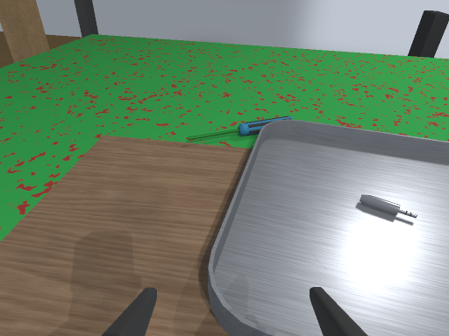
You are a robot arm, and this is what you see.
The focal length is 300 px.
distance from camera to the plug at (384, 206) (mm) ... 255
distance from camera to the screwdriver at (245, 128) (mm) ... 362
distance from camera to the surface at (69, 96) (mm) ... 459
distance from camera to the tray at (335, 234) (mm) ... 237
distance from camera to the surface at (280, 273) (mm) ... 205
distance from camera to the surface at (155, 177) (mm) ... 296
